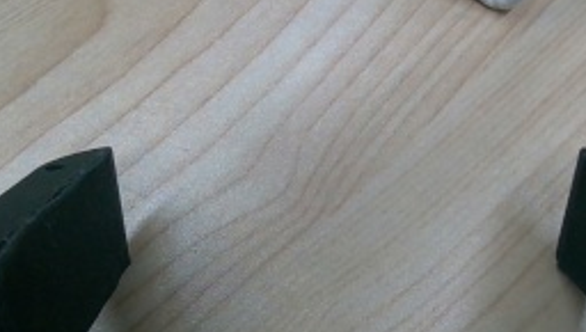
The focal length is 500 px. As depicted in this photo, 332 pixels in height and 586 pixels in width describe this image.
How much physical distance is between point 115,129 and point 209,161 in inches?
0.88

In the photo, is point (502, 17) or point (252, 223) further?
point (502, 17)

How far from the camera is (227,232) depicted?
3.97 inches

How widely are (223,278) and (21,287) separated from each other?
0.138 feet

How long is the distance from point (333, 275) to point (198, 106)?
4.8 cm

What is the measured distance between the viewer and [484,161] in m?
0.107

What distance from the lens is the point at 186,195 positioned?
10.4cm

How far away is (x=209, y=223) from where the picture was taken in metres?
0.102

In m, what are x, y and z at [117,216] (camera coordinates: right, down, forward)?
(-0.030, 0.009, 0.085)

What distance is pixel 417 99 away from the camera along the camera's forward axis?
0.113m

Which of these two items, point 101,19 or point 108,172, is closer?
point 108,172

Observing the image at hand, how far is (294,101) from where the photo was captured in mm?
113

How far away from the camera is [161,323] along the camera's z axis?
0.093 metres

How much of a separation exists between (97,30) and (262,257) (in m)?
0.068

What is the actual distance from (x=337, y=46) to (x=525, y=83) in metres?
0.045

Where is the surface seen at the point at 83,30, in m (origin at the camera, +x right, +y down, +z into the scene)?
(-0.050, -0.032, 0.121)

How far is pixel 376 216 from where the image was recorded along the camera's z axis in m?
0.102

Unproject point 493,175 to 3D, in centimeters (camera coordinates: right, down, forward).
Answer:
(4.3, 0.2, 10.5)

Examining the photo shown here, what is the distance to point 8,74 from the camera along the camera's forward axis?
117 millimetres
